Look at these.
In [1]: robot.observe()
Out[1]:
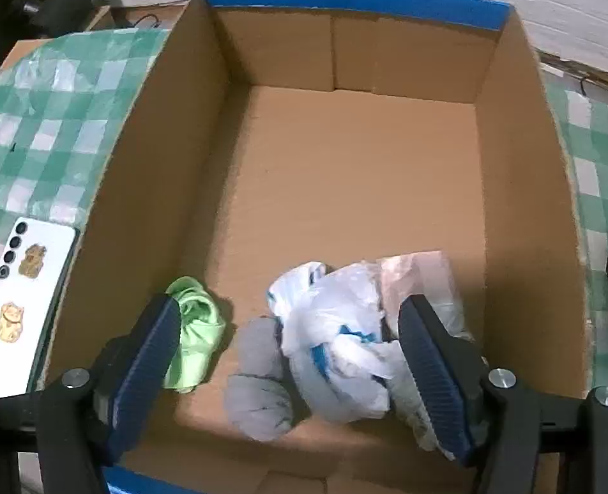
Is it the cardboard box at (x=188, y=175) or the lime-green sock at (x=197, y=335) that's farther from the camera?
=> The cardboard box
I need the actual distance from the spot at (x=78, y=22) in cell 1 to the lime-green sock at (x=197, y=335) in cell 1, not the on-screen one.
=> Roughly 34.5 inches
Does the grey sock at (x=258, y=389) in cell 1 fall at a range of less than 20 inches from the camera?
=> Yes
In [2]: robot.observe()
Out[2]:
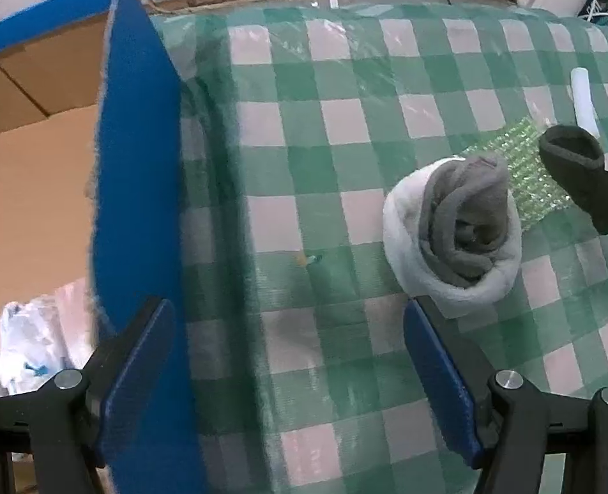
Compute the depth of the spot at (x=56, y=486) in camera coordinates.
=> Roughly 1.8 inches
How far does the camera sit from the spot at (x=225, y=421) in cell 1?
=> Roughly 9.1 inches
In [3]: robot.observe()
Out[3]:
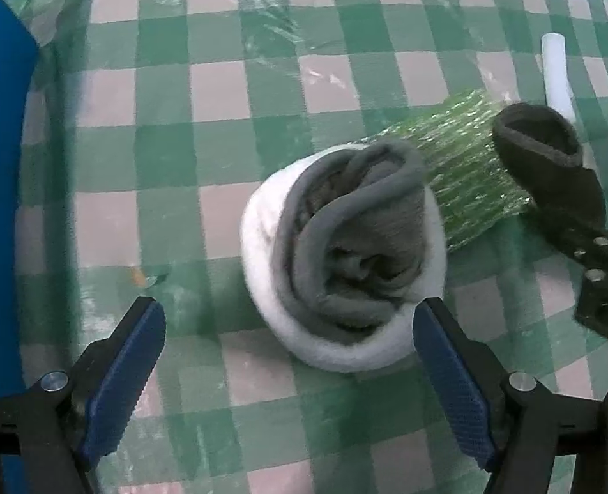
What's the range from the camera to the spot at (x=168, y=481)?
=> Roughly 5.9 inches
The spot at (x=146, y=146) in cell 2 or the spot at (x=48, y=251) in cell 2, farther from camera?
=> The spot at (x=48, y=251) in cell 2
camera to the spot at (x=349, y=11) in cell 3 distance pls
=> Roughly 7.9 inches
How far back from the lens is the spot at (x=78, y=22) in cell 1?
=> Roughly 27.5 inches
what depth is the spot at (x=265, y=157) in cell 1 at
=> Roughly 11.6 inches
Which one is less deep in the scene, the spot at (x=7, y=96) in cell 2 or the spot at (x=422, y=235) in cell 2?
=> The spot at (x=422, y=235) in cell 2
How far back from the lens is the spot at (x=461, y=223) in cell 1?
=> Roughly 10.6 inches
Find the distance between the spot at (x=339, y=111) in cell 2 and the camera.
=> Roughly 10.2 inches
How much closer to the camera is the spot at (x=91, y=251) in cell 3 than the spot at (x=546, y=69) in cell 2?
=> 4.6 inches
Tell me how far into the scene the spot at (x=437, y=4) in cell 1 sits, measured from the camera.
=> Roughly 8.3 inches
